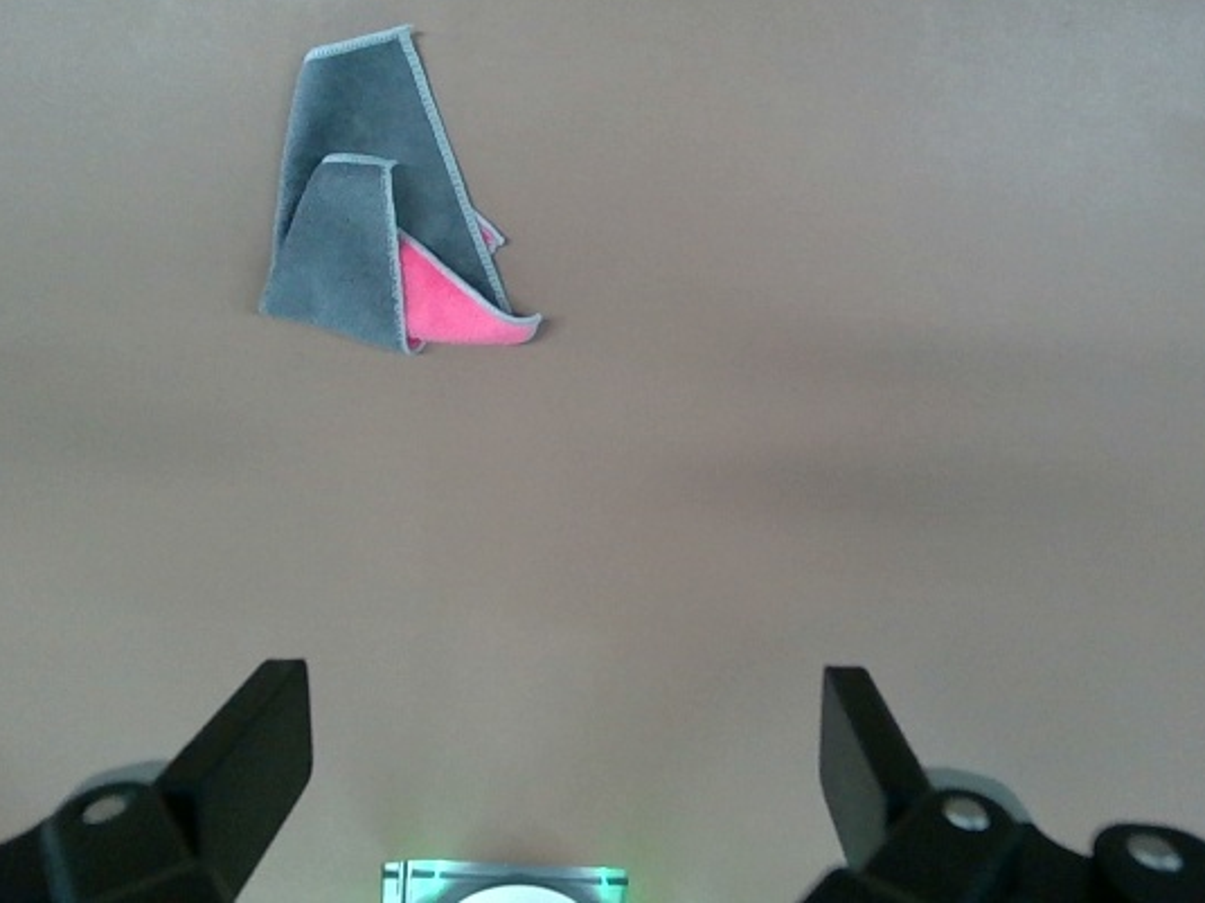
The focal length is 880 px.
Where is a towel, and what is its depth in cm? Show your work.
Position in the image: (384, 248)
Endpoints: (297, 81), (417, 351)
Size in the image = √((417 - 297)² + (351 - 81)²) = 295 px
Actual size ≈ 18.0 cm
Depth = focal length · actual size / size in the image = 880 · 18.0 / 295 = 53.7 cm
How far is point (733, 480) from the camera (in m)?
0.613
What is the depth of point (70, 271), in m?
0.552
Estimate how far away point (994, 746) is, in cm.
68.6
